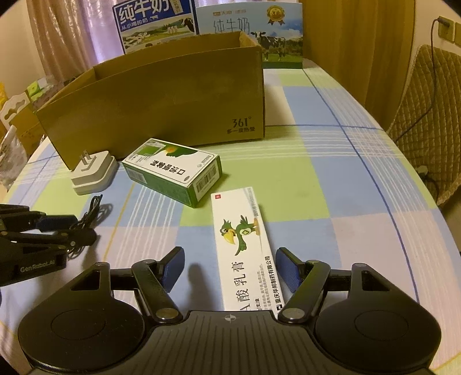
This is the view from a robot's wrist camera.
| the cardboard box near (180, 172) breadth | 6 cm. |
| Euclidean the cardboard box near (180, 172)–the white plug adapter near (95, 171) | 13 cm. |
| depth to the cardboard box near (180, 172) | 21 cm. |
